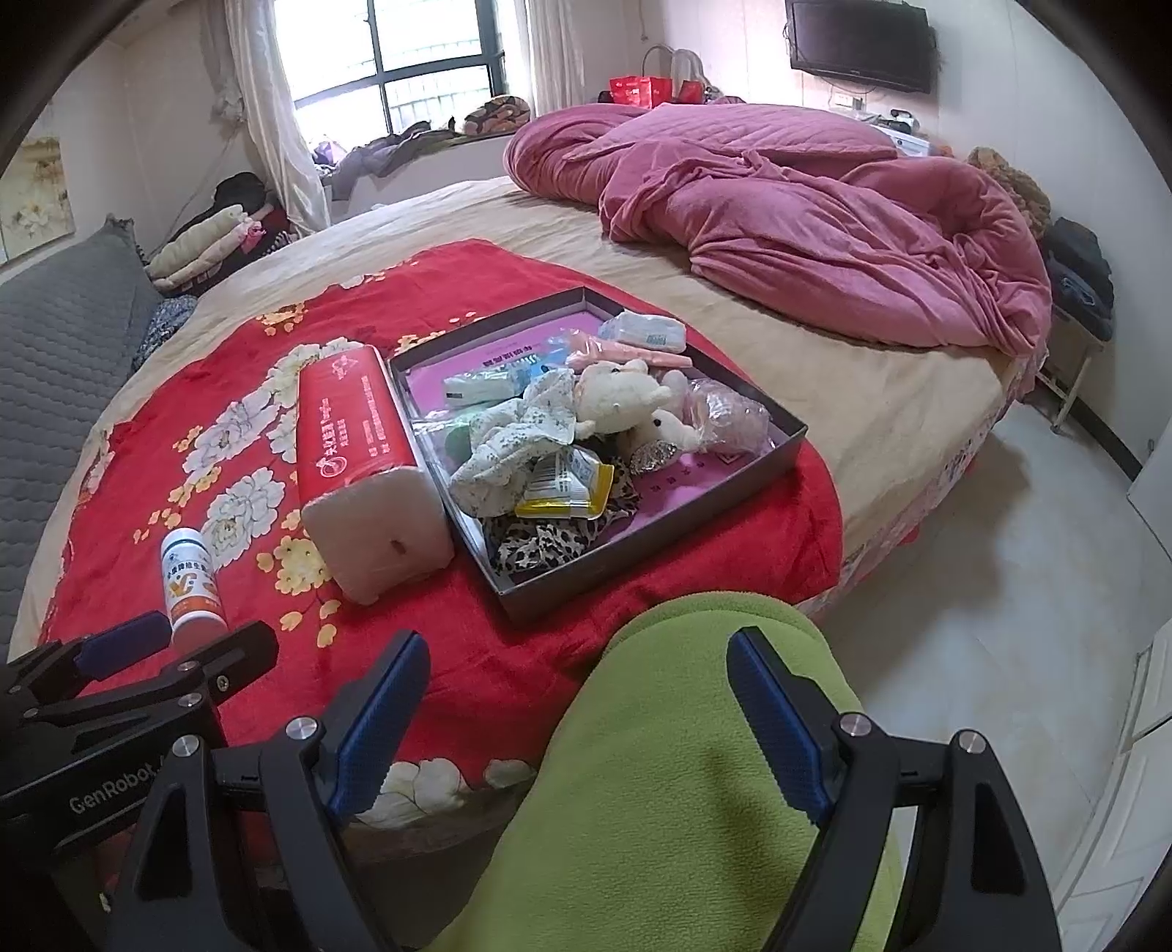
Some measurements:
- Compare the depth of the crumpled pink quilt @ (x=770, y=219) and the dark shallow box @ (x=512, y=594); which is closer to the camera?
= dark shallow box
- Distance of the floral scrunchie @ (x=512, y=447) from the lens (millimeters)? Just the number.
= 229
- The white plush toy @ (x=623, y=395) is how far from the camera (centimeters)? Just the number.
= 24.2
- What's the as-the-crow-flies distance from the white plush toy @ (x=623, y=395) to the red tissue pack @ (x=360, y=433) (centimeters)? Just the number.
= 15.3
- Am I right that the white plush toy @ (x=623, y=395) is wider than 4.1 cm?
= yes
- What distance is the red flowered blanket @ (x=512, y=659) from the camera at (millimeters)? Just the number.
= 224
